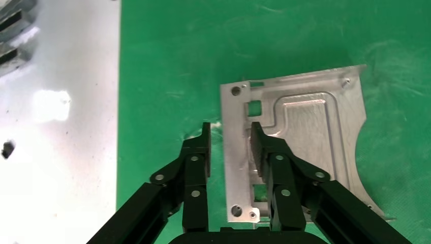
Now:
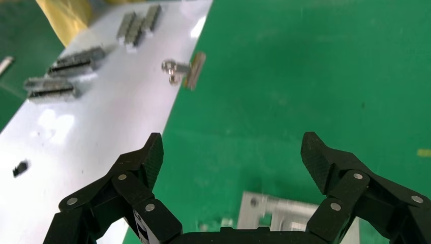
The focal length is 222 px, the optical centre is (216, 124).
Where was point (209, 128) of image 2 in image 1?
[167, 32]
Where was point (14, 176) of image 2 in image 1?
[5, 158]
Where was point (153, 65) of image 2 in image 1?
out of view
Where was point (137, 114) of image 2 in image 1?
[98, 55]
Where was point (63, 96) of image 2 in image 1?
[12, 63]
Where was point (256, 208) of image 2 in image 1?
[239, 95]
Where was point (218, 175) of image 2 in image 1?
[192, 79]
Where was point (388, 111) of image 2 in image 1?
out of view
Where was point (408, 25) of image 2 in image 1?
out of view
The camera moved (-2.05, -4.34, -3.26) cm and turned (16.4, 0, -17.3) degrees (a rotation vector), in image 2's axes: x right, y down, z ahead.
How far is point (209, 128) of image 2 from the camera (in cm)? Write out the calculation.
Match in image 1: (167, 32)
Lens distortion: small
Corrected for the turn = (167, 32) rotated by (-16.4, 0, 17.3) degrees = (189, 90)
Parallax in y = 90 - 128 = -38 px
Pixels from centre = 90 - 124 = -34 px
Depth = (focal length · move down - pixels from centre · move ahead) / parallax = (222 · (-4.34) - (-34) · (-3.26)) / (-38) = (-963.48 - 110.84) / (-38) = -1074.32 / (-38) = 28.3 cm
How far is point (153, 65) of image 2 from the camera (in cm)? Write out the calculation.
Match in image 1: out of view, so can't triangulate
Depth by eye ≈ 51.6 cm
